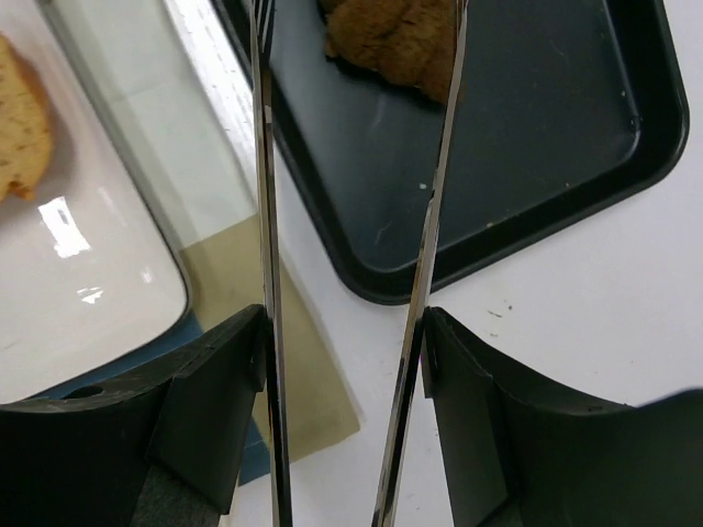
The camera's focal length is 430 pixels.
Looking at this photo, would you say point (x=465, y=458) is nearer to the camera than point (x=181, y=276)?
Yes
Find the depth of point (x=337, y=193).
The distance between the lens and point (x=337, y=193) is 25.8 cm.
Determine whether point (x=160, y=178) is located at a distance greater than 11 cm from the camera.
Yes
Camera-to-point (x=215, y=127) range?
In this image, the depth of point (x=215, y=127) is roughly 23.3 cm.
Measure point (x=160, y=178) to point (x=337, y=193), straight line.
The distance of point (x=160, y=178) from point (x=337, y=193) is about 9.8 cm.
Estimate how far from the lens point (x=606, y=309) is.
By my estimate, point (x=606, y=309) is 30.4 cm from the camera.
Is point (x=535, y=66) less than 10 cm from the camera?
No
